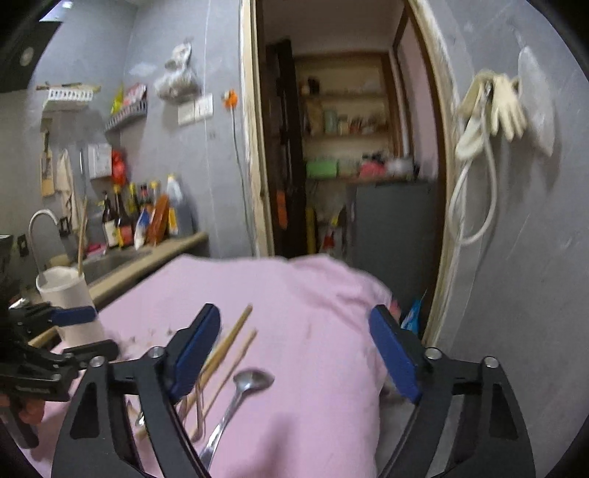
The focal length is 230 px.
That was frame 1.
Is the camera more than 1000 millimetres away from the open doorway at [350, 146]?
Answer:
yes
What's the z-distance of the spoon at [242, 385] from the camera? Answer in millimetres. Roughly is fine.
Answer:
~201 millimetres
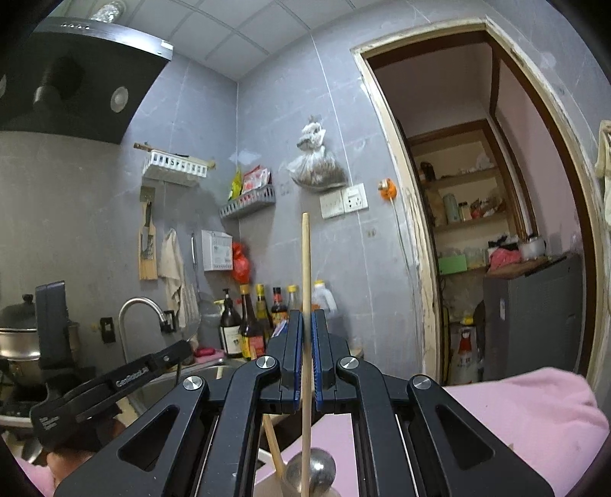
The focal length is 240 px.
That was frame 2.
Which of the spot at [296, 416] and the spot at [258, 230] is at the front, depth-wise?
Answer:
the spot at [296, 416]
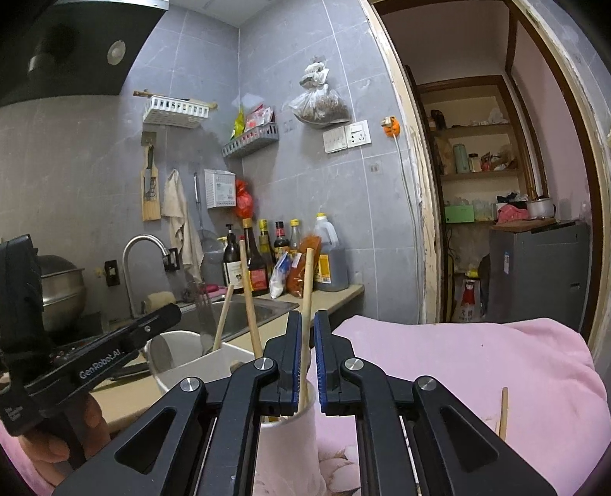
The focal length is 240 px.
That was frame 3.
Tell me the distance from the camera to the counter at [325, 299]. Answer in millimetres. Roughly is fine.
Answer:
~682 millimetres
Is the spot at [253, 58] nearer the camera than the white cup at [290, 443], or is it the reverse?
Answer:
the white cup at [290, 443]
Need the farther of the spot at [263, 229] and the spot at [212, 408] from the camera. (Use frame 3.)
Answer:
the spot at [263, 229]
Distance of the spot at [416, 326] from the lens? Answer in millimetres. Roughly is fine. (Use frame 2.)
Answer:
~636 millimetres
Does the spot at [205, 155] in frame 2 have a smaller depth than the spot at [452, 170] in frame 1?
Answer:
no
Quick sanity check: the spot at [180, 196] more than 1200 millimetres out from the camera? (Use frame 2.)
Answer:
no
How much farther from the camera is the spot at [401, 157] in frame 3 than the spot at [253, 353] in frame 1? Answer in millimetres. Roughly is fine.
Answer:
400 millimetres
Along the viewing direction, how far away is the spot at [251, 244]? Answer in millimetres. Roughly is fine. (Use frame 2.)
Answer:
~1041 millimetres
